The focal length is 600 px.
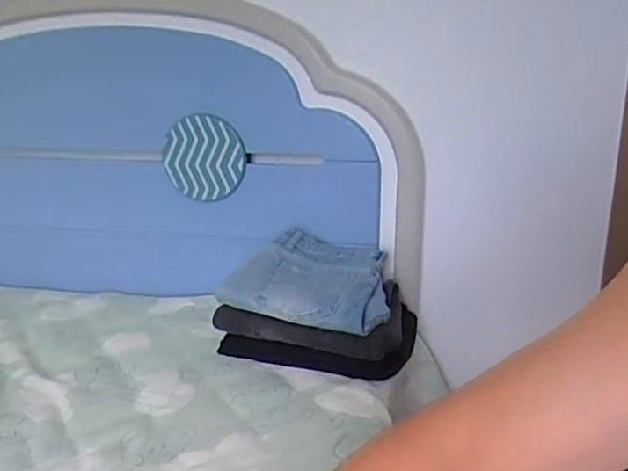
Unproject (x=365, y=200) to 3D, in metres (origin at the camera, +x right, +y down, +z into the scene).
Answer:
(0.110, -0.075, 1.294)

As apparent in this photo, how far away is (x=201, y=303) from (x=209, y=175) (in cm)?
27.2

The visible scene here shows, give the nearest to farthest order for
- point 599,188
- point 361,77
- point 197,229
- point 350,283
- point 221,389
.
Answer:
1. point 221,389
2. point 350,283
3. point 361,77
4. point 197,229
5. point 599,188

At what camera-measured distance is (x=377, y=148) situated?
1242 millimetres

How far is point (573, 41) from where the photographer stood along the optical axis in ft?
4.816

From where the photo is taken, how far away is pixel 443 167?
1.392 m

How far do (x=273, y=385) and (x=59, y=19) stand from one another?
92.4 cm

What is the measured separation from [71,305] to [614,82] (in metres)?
1.461

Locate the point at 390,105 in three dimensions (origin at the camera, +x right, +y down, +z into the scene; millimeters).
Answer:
(156, -266, 1238)

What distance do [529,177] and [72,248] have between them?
3.809 ft

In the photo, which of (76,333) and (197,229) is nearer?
(76,333)

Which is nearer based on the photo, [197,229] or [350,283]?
[350,283]

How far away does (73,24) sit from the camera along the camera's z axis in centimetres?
126.4

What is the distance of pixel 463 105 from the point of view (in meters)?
1.341

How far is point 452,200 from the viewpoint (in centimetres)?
145.5

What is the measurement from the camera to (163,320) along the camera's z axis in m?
1.213

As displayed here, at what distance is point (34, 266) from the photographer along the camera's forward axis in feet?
4.829

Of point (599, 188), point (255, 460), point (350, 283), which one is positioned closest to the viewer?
point (255, 460)

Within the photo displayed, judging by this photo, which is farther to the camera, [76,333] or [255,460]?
[76,333]

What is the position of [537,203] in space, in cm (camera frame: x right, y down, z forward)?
(59.9, -8.6, 161.2)

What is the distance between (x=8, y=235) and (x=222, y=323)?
0.706 metres

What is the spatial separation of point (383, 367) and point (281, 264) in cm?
27.5

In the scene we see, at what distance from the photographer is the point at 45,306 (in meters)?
1.311
